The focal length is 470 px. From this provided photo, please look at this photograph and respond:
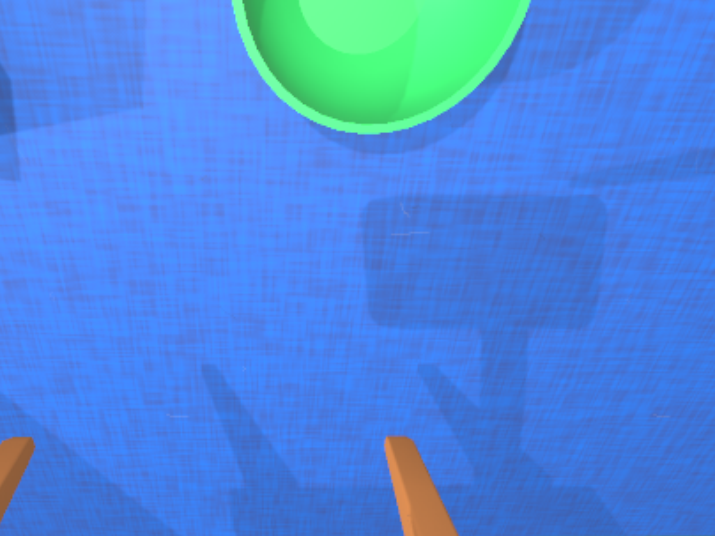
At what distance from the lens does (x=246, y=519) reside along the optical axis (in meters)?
0.315

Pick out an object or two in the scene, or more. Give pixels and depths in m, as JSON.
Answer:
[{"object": "bowl", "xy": [377, 29], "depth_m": 0.177}]

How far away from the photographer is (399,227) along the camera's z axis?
223 mm

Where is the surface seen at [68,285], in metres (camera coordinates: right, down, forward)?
(-0.139, 0.008, 0.208)

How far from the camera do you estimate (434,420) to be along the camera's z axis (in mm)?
291

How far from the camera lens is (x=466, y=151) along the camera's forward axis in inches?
8.30

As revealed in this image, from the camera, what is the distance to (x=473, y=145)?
0.690 ft

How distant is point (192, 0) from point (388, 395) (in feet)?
0.710

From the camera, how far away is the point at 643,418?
31.6cm

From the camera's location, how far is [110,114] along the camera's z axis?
17.5 centimetres

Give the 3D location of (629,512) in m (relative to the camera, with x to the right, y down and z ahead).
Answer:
(0.184, 0.170, 0.366)

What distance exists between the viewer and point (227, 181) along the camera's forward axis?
0.198 meters

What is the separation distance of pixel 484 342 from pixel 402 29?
16.2 centimetres

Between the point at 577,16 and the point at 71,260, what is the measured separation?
0.231 meters
